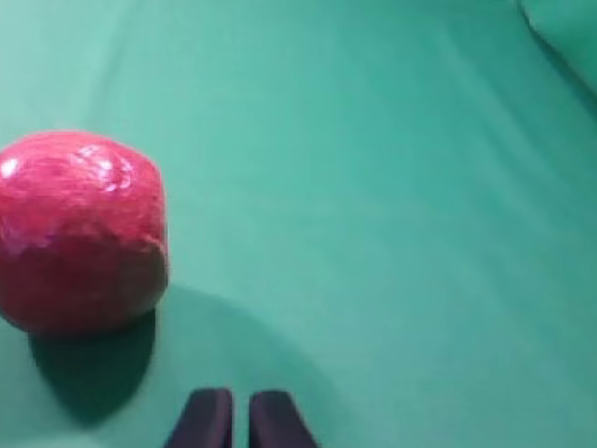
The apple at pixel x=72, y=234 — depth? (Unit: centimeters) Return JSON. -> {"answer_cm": 26.2}
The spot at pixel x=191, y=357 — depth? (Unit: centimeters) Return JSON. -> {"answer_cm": 30.8}
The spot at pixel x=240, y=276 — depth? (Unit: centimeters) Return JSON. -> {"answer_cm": 35.0}
